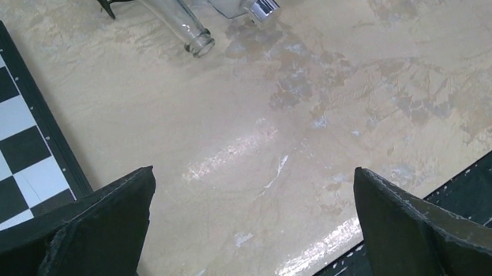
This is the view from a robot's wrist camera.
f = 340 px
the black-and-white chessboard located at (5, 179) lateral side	Left
